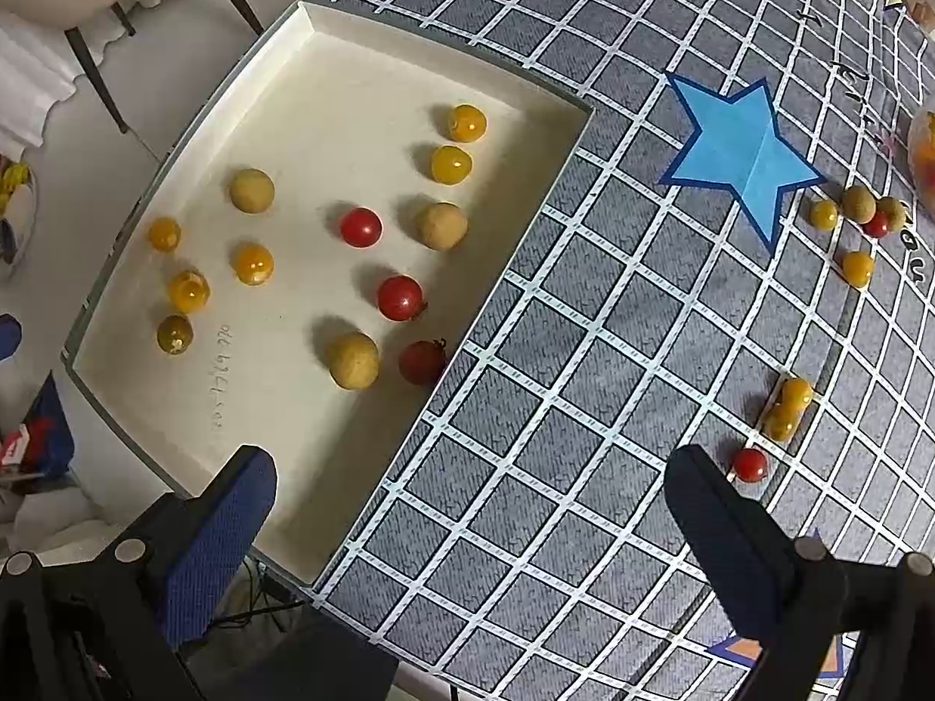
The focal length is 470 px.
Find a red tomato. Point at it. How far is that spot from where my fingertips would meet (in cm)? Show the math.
Where the fingertips would meet: pixel (473, 445), depth: about 12.9 cm
Red tomato: pixel (397, 298), depth: about 22.3 cm
Forward = object depth - fingertip depth = 22.3 - 12.9 = 9.4 cm
Right of the fingertips: about -3.6 cm
Down from the fingertips: about -4.6 cm
Straight-line distance = sqrt(forward^2 + right^2 + down^2) = sqrt(9.4^2 + (-3.6)^2 + (-4.6)^2) = 11.1 cm
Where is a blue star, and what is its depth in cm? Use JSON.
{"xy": [734, 151], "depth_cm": 25.0}
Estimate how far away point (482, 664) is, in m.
0.213
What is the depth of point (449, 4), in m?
0.274
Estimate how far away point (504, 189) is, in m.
0.249
